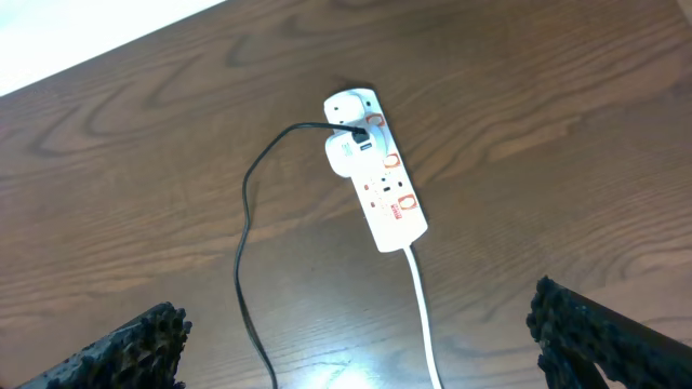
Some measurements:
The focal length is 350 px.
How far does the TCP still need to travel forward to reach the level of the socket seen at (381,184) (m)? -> 0.321 meters
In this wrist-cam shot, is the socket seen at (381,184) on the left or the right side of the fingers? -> right
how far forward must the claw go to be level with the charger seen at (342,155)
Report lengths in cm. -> 31.4 centimeters
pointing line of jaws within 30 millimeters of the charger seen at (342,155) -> no
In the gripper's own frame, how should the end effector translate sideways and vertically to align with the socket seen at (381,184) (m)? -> right: 0.044 meters and down: 0.096 meters
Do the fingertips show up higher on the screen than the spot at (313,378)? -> yes
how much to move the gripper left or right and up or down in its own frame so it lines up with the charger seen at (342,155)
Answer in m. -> left: 0.003 meters and down: 0.057 meters
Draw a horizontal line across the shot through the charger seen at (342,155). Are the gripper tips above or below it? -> below
